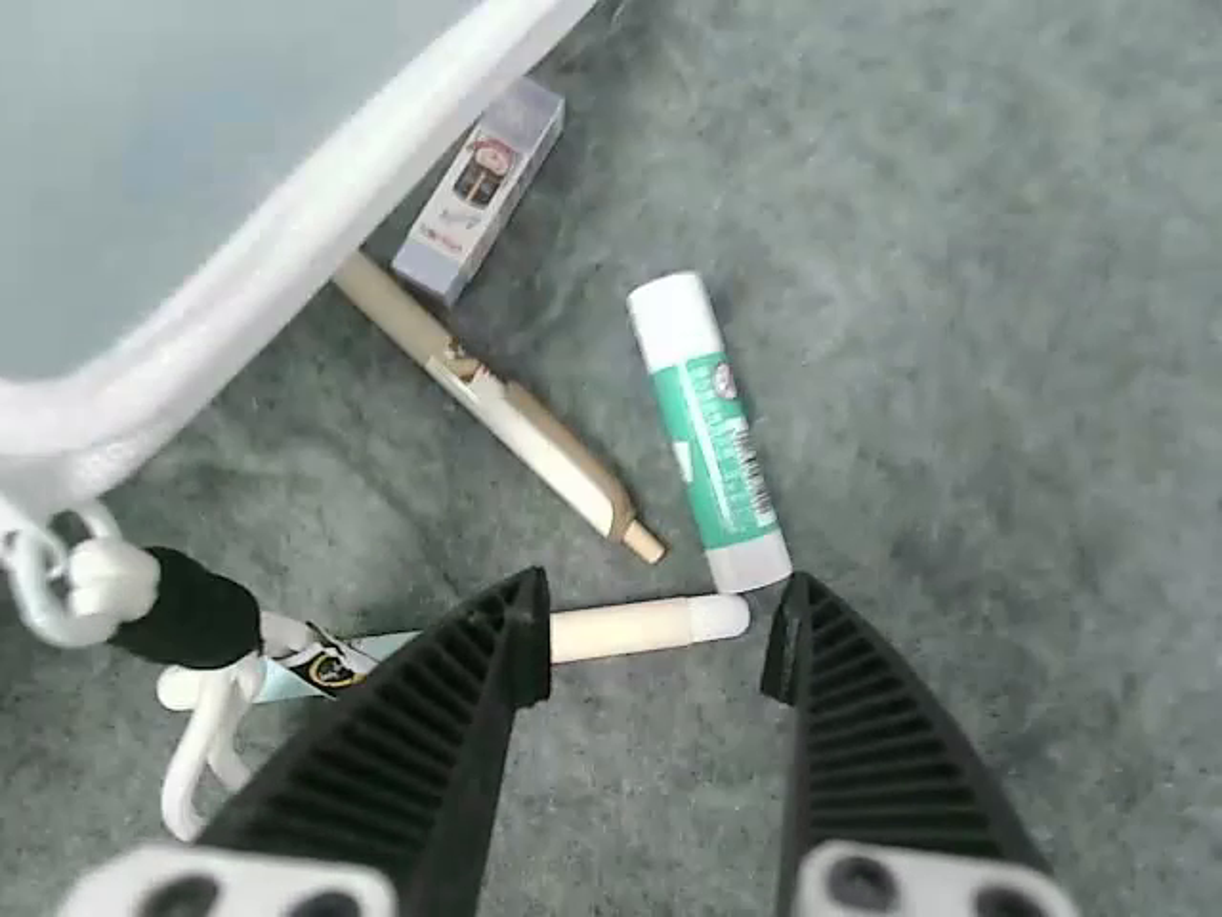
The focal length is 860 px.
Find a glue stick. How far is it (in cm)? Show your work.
Location: (711, 430)
Endpoints: (660, 280), (759, 587)
Size in the image = sqrt((759 - 660)**2 + (587 - 280)**2) = 323 px
Actual size ~ 8.2 cm
Distance from the camera = focal length * actual size / size in the image = 860 * 8.2 / 323 = 21.8 cm
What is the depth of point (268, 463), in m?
0.22
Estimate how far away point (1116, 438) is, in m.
0.24
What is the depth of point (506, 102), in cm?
22.1
